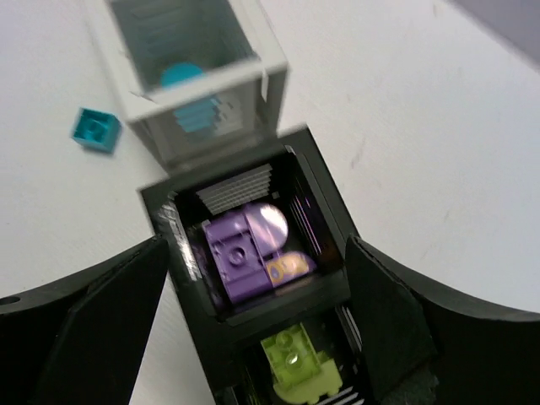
To centre the white container seen at (143, 37) in view, should the wrist camera pan right or left?
left

Assuming x increases rightward, does the white container seen at (143, 37) have a larger x-coordinate than the image's centre pixel?
no

